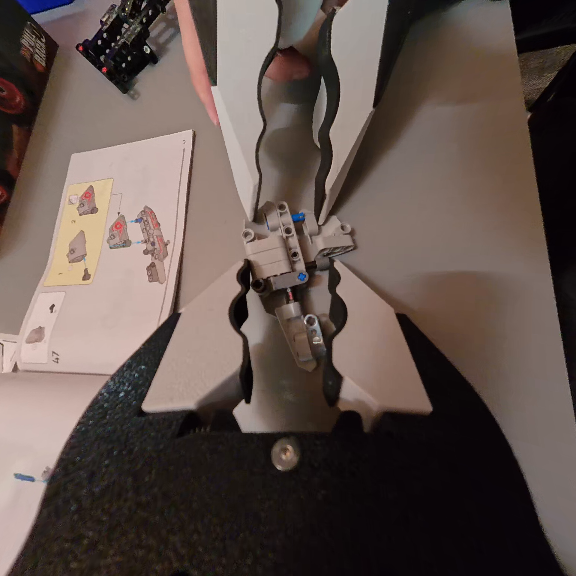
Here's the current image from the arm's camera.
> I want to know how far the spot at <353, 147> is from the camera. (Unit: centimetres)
Roughly 13.0 cm.
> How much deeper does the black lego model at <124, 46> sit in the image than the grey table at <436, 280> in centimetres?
Roughly 7.6 cm.
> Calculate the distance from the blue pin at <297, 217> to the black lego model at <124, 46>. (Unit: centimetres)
Roughly 23.6 cm.
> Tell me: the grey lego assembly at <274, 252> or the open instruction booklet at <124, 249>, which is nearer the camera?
The grey lego assembly.
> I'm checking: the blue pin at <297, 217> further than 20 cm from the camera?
Nope.
